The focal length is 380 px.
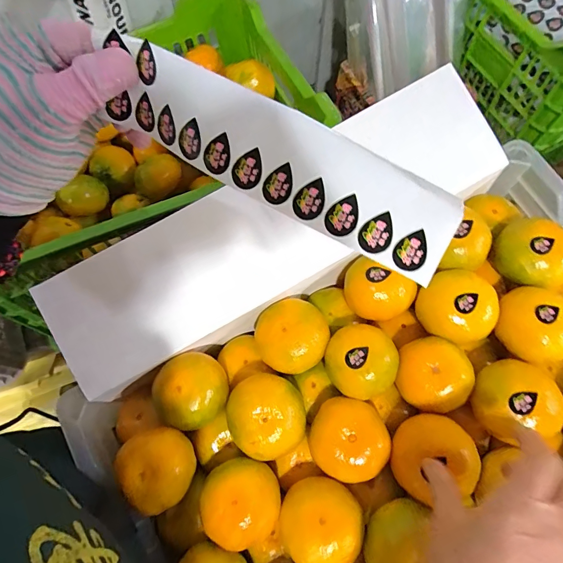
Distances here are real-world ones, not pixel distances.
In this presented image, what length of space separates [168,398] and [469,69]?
0.665m

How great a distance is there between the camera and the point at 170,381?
0.342 m

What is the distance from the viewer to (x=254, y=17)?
19.03 inches

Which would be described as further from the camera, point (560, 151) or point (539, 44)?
point (560, 151)

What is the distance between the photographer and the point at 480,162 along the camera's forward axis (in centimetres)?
37.1

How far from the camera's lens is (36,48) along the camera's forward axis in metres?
0.209

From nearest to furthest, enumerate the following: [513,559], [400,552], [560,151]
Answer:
[513,559] < [400,552] < [560,151]

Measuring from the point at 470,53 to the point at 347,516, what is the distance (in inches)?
26.33

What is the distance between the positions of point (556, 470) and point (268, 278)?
24.7 centimetres

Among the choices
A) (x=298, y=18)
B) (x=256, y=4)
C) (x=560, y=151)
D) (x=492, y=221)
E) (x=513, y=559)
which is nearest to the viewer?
(x=513, y=559)

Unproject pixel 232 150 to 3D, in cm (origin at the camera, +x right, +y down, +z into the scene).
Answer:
(-2.7, -7.3, 21.4)

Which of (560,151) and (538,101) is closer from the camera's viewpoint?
(538,101)

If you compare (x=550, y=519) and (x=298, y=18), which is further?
(x=298, y=18)

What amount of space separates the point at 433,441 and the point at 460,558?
0.097 meters

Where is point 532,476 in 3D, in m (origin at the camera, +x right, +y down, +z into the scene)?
(0.148, 0.115, 0.227)

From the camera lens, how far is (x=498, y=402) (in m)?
0.313

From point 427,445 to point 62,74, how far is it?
1.168 feet

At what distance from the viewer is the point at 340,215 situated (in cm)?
20.4

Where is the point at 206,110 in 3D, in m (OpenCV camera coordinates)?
(-0.042, -0.095, 0.213)

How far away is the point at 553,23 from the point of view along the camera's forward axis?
1.665ft

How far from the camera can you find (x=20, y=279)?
0.430m

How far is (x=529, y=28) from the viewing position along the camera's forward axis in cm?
51.9

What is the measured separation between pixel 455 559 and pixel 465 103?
0.362 meters
